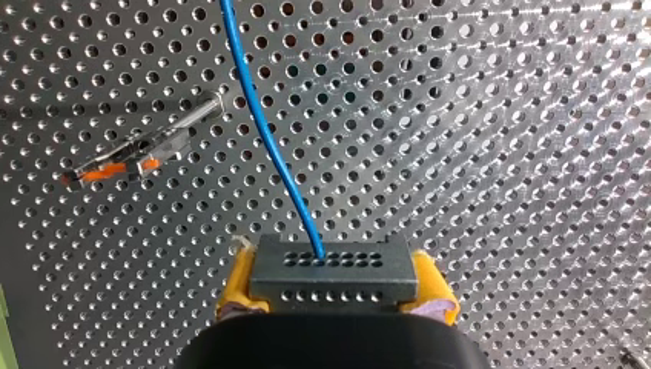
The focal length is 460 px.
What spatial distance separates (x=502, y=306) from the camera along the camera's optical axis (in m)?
0.394

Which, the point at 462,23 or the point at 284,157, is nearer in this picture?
the point at 462,23

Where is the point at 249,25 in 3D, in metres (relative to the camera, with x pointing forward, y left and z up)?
(0.317, 0.053, 0.117)

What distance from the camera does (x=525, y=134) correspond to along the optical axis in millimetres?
337

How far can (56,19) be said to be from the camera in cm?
31.9

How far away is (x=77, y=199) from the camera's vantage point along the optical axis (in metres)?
0.368

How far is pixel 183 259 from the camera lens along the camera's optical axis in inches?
15.12

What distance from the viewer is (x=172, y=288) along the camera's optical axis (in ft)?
1.296

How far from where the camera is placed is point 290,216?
0.369 metres

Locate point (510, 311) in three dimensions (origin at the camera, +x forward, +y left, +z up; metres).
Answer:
(0.392, -0.155, -0.096)

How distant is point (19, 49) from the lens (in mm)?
327

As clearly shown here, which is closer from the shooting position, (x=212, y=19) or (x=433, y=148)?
(x=212, y=19)

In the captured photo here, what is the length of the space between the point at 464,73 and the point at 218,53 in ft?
0.563

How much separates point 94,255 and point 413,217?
26.7 cm

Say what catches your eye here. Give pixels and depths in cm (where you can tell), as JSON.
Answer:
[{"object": "dark grey connector", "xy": [333, 265]}, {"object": "blue cable", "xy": [269, 139]}, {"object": "clip post", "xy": [126, 162], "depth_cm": 18.5}]

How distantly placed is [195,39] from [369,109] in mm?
130

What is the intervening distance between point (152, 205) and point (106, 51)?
0.118 metres
